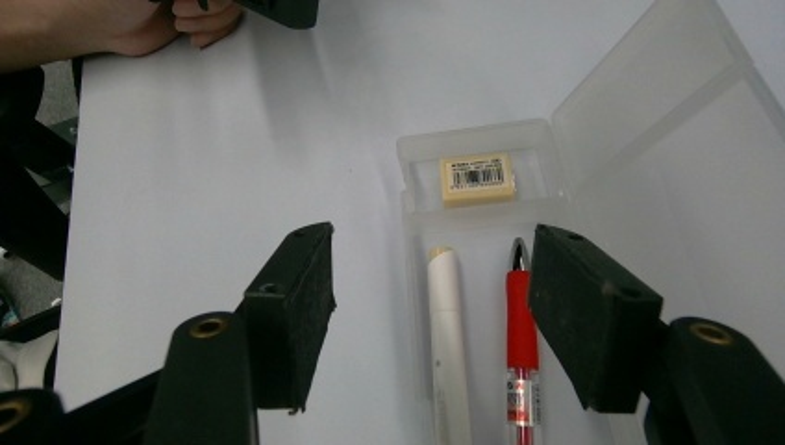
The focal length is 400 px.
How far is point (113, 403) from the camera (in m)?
0.060
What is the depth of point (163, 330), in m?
0.188
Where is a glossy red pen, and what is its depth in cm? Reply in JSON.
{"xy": [521, 330], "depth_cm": 15.5}
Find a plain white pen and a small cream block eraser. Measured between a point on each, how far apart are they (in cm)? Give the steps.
Plain white pen: pixel (448, 355), depth ≈ 15.3 cm
Small cream block eraser: pixel (478, 180), depth ≈ 18.4 cm
Difference in the image plane ≈ 7.2 cm
Depth difference = 18.4 - 15.3 = 3.1 cm
Distance = sqrt(difference in the image plane^2 + depth difference^2) = sqrt(7.2^2 + 3.1^2) = 7.8 cm
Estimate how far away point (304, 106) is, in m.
0.239
